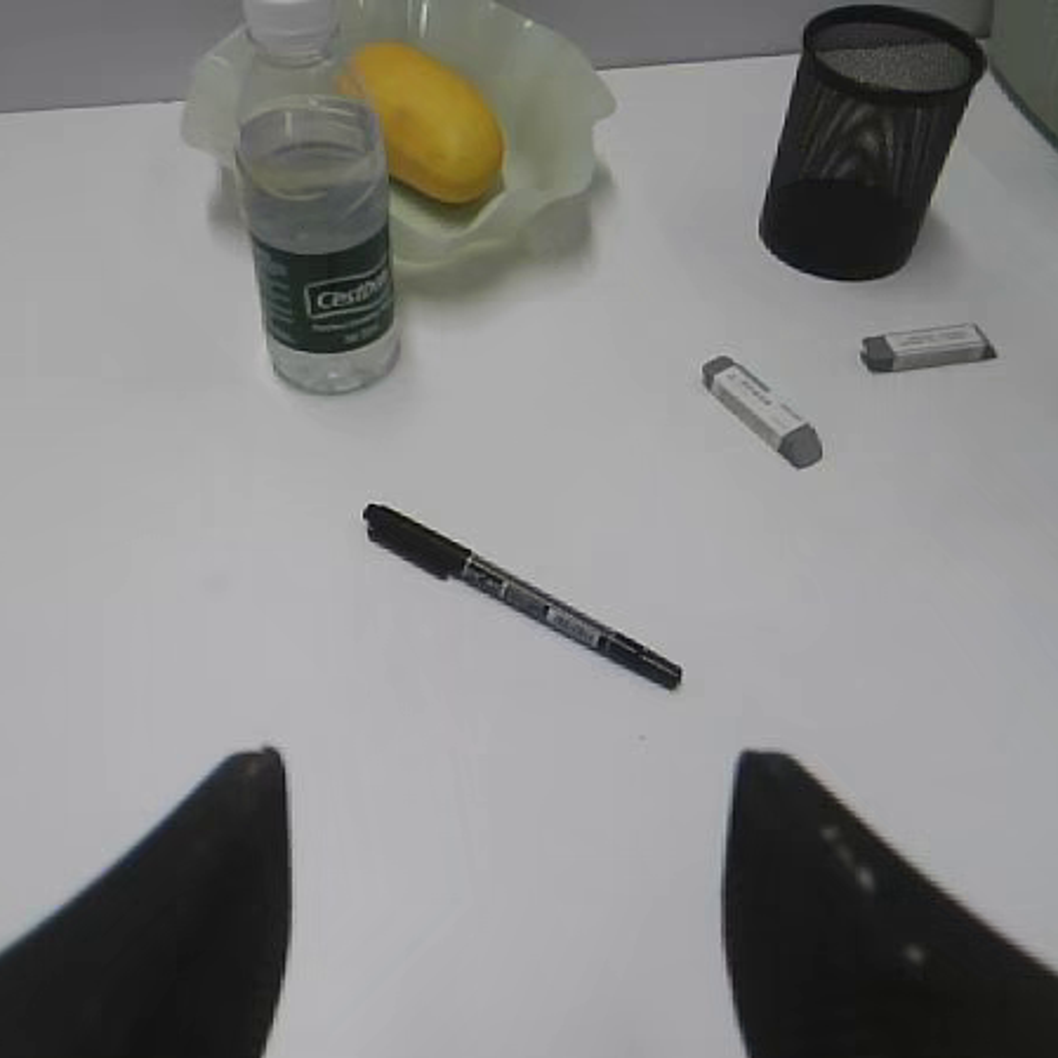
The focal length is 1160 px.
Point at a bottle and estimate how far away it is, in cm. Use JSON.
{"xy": [314, 175], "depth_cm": 43.7}
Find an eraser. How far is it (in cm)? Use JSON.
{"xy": [731, 382], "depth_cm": 51.2}
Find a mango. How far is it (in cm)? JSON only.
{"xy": [444, 142], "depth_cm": 57.1}
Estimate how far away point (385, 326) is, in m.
0.501
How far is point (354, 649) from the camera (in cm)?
42.7
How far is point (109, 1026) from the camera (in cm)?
7.2
